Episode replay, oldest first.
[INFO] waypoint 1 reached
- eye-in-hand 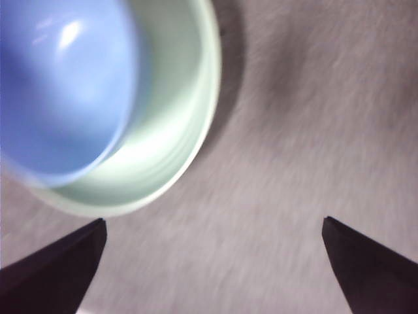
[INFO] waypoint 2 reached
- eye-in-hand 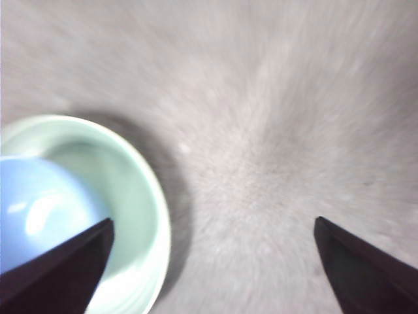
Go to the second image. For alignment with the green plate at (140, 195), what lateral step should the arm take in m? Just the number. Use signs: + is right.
-0.061
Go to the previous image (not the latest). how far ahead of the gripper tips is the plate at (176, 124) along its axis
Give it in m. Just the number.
0.109
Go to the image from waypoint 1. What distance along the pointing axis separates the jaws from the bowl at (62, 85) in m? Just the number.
0.139
